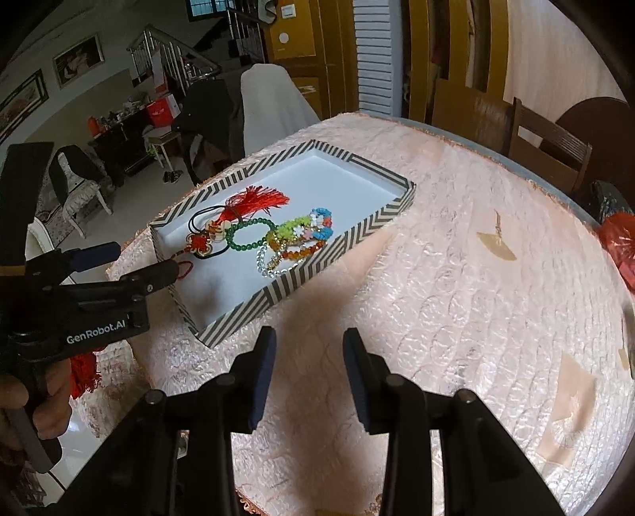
how far away is the point at 501,344 from the camera in this shot
(Unit: centimetres) No need to be exact.
I'd say 19 cm.
Is the point at 131,118 in excess of 400 cm from the lens? Answer yes or no.
no
So how far away from us is the point at 430,147 in this picture in centimetres? No need to be exact.
About 45 cm.
The point at 277,164 is how far from the camera in centimetres? No need to be exact.
Approximately 40 cm.
Quick one: depth of the point at 297,72 in centimetres? No need to be exact.
It's about 96 cm away.
Depth reading at the point at 481,396 in centimetres? No need to be exact.
It's roughly 16 cm from the lens.
Say the depth of the point at 191,225. (Unit: centimetres) No need to be exact.
35 cm from the camera.
